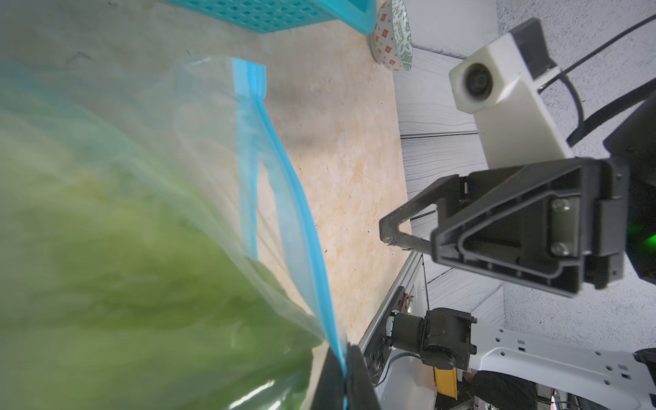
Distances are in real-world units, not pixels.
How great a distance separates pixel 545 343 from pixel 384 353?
24.1 cm

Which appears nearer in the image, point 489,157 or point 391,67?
point 489,157

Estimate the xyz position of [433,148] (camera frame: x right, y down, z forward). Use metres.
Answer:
(0.246, -0.161, 0.578)

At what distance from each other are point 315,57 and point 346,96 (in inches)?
2.96

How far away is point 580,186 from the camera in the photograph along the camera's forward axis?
102mm

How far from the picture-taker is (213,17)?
0.173 meters

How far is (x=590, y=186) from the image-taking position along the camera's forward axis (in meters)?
0.104

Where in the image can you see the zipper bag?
(294, 198)

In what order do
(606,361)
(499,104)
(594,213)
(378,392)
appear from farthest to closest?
(378,392), (606,361), (499,104), (594,213)

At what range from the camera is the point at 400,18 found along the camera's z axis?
0.386 m

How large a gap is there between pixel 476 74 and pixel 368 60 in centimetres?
30.8

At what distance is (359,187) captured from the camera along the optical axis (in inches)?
15.01

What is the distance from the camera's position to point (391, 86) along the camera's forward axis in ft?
1.626

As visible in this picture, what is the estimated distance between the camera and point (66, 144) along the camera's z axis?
11.3 cm

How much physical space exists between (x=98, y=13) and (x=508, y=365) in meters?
0.535

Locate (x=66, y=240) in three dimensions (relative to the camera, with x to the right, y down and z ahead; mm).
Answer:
(-126, 10, 108)

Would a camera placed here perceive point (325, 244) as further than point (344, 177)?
No

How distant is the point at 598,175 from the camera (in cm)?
10.5
